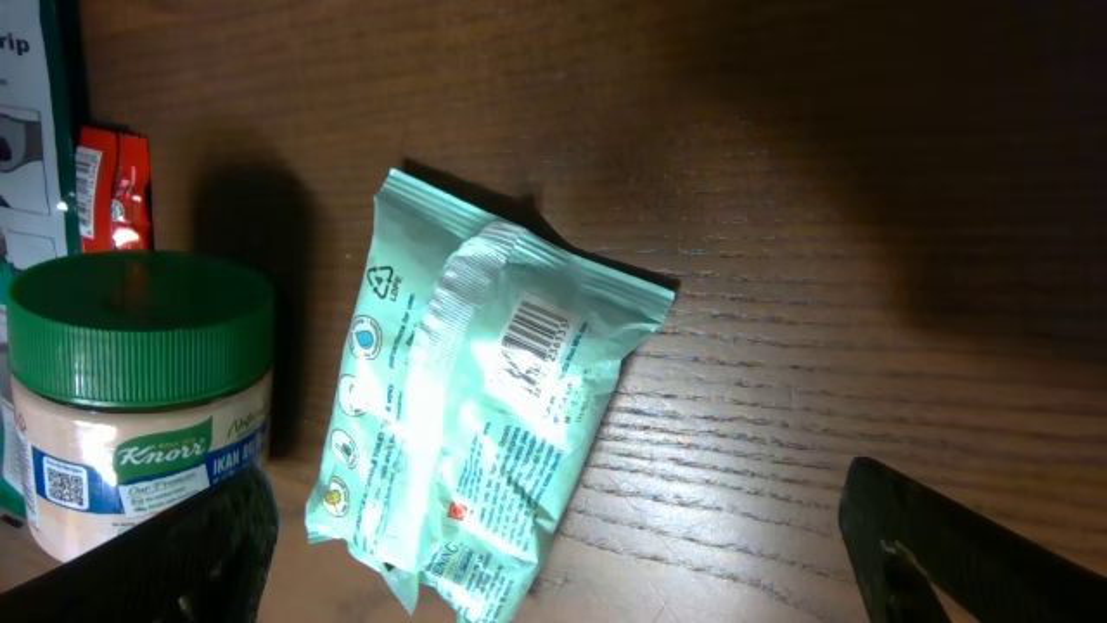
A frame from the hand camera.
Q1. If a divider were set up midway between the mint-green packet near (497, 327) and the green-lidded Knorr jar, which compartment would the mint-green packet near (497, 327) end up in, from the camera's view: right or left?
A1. right

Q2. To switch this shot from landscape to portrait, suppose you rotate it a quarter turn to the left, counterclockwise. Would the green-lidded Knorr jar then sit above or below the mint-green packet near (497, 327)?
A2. below

